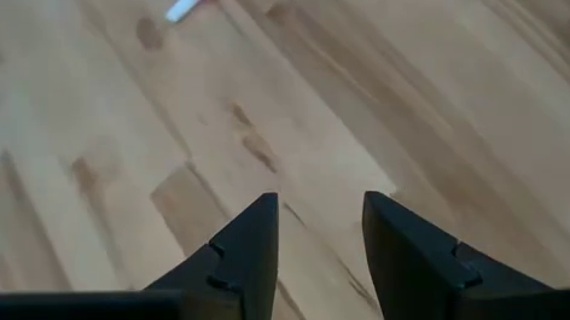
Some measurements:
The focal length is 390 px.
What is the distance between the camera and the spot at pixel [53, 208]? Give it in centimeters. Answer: 29.8 centimeters
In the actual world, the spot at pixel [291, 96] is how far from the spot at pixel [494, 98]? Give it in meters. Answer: 0.116 meters
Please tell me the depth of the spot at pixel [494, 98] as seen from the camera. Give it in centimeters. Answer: 21.0 centimeters
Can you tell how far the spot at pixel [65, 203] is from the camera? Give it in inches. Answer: 11.6 inches
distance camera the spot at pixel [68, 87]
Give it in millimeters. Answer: 309 millimeters
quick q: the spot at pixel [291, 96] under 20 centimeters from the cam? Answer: No
